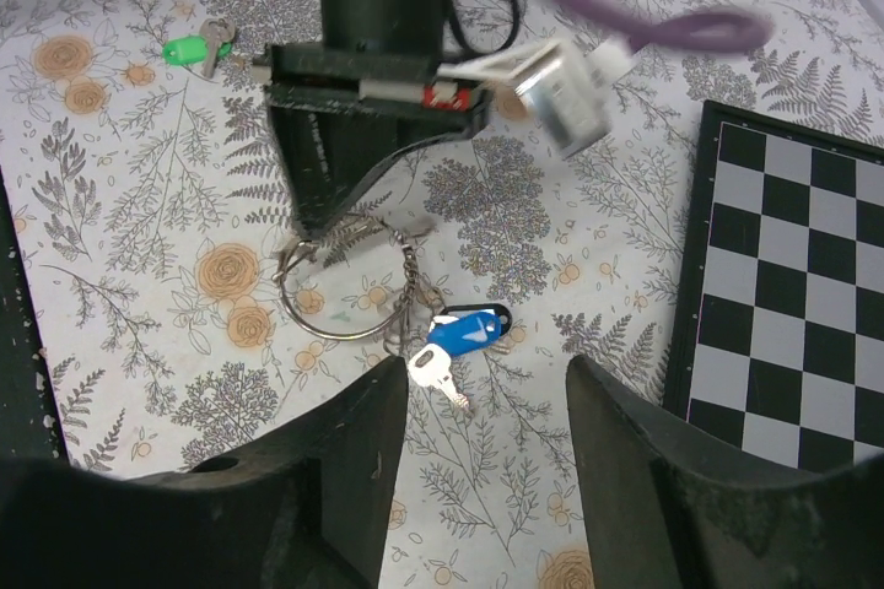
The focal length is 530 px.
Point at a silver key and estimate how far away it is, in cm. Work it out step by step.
Position in the image: (431, 362)
Edge pixels: (417, 353), (468, 405)
Size in the image = √((468 - 417)² + (405 - 353)²) = 73 px
True size ≈ 4.5 cm
Distance = focal length · true size / size in the image = 530 · 4.5 / 73 = 32.7 cm
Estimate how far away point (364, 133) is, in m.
0.26
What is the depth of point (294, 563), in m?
0.07
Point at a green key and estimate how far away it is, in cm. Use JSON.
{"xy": [186, 52], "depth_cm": 39.3}
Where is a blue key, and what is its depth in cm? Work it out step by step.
Position in the image: (463, 336)
Edge pixels: (435, 344), (500, 323)
Size in the image = √((500 - 435)² + (344 - 323)²) = 68 px
True size ≈ 4.3 cm
Distance = focal length · true size / size in the image = 530 · 4.3 / 68 = 33.5 cm
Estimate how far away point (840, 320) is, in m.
0.35
